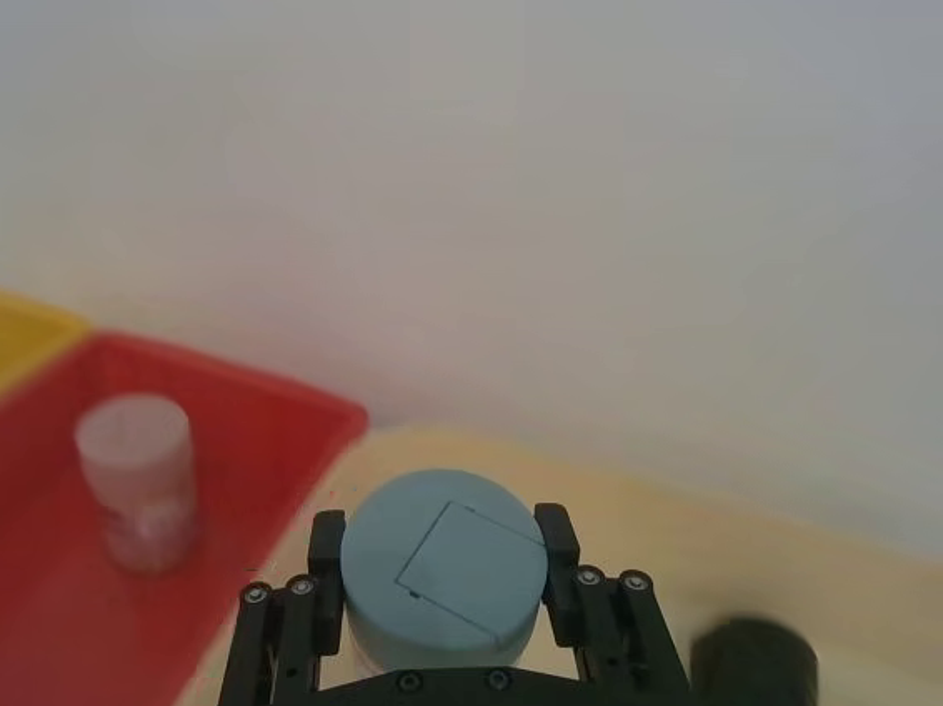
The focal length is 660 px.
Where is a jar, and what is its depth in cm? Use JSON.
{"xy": [445, 566], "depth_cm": 15.0}
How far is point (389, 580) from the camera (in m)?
0.148
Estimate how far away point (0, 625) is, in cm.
37.7
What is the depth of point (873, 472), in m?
0.391
